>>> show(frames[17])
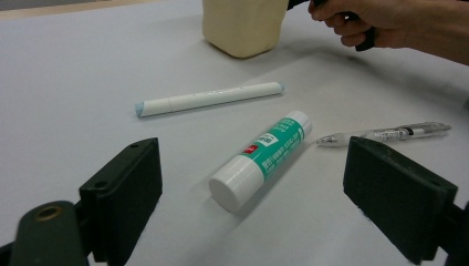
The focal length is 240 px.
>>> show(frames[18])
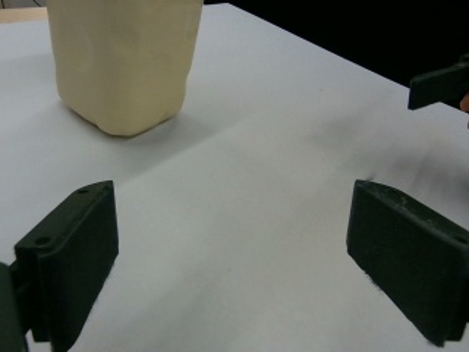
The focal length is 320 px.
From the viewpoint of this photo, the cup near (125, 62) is 190 millimetres away.
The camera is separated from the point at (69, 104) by 236 millimetres.
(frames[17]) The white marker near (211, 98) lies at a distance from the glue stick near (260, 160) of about 91 millimetres.
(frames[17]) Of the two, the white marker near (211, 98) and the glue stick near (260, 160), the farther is the white marker.
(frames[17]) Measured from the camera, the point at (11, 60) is 245 millimetres away.
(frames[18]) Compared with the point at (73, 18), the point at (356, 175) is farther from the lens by 108 millimetres.
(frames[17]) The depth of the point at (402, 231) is 73 millimetres.
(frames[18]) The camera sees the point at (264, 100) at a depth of 354 millimetres.
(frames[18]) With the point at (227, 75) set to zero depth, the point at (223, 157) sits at -117 millimetres.
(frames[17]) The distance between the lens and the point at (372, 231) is 156 millimetres.
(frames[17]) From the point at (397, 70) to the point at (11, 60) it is 469 millimetres.
